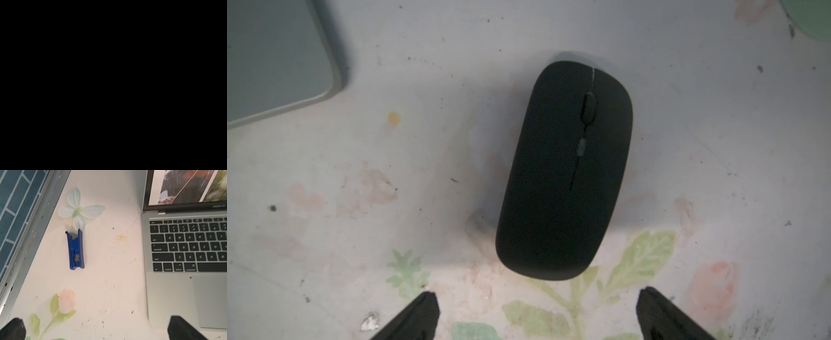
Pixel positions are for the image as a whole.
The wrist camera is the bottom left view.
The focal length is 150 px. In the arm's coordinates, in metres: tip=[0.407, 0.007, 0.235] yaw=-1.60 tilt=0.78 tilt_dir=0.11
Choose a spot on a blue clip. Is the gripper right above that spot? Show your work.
Blue clip: at (74, 252)
Going straight down, the gripper lands at: (112, 294)
Offset right in the image ≈ -0.079 m
Offset up in the image ≈ 0.080 m
Image right, in the arm's axes = (cos(yaw), sin(yaw)) = (cos(-1.60), sin(-1.60)) = (-0.029, -1.000)
Image up, in the arm's axes = (-sin(yaw), cos(yaw)) = (1.000, -0.029)
Move = offset right * image right + offset up * image up = -0.079 * (-0.029, -1.000) + 0.080 * (1.000, -0.029) = (0.082, 0.077) m
Goal = tip + move = (0.407, 0.007) + (0.082, 0.077) = (0.489, 0.084) m
Distance to move = sqrt(0.082^2 + 0.077^2) = 0.112 m
Lined up (within 0.02 m)? 0.112 >= 0.02, so no
